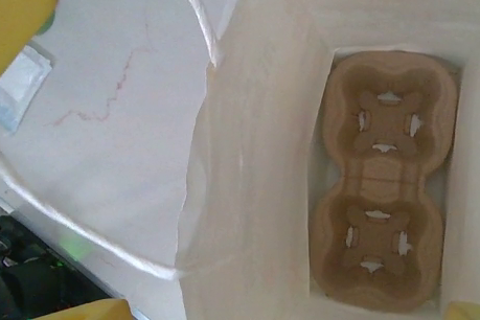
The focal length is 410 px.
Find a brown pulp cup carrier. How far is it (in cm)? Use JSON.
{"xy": [389, 100], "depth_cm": 37.2}
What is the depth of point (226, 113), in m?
0.17
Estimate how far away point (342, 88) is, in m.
0.35
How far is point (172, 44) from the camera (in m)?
0.44
